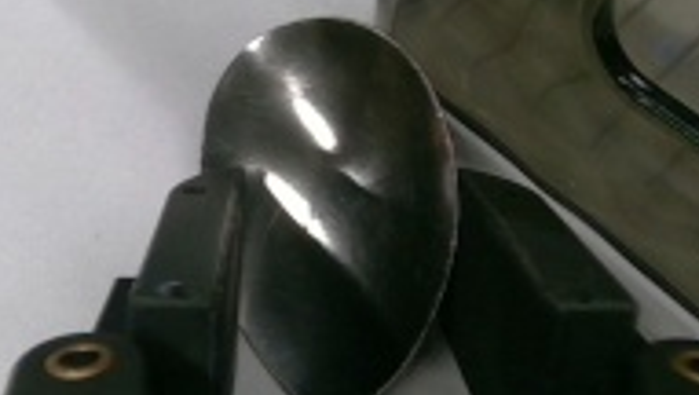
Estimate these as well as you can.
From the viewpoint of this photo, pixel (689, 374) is 2.5 in away.
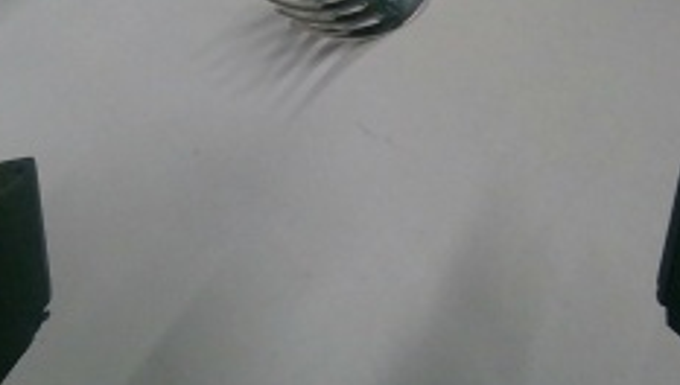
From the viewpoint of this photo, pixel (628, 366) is 5.5 in away.
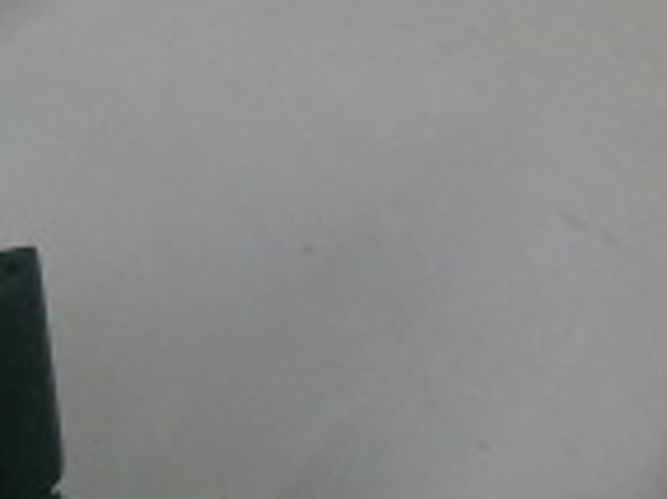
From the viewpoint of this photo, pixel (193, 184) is 6.3 in away.
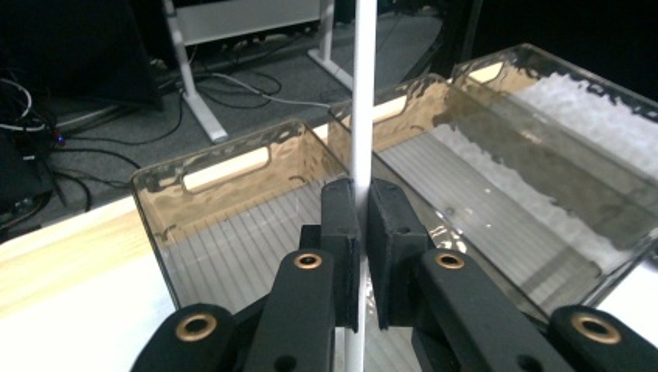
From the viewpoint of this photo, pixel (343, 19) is 84.3 in away.
